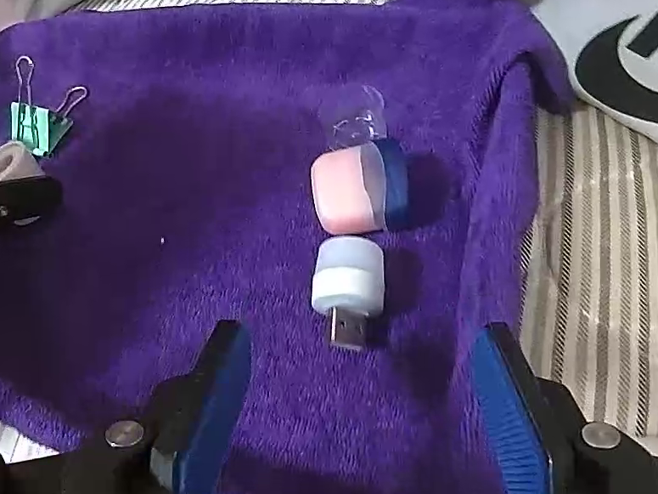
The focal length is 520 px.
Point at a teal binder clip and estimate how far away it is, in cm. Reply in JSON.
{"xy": [38, 124], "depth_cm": 24.3}
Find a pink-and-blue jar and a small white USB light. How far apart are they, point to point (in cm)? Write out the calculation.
Pink-and-blue jar: pixel (361, 188), depth ≈ 18.5 cm
Small white USB light: pixel (348, 277), depth ≈ 16.0 cm
Difference across the image ≈ 2.8 cm
Depth difference = 18.5 - 16.0 = 2.5 cm
Distance = sqrt(difference across the image^2 + depth difference^2) = sqrt(2.8^2 + 2.5^2) = 3.8 cm
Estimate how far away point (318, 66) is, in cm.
24.1
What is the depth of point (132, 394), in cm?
16.7
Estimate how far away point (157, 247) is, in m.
0.20
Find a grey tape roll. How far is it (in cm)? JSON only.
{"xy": [8, 162], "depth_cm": 21.2}
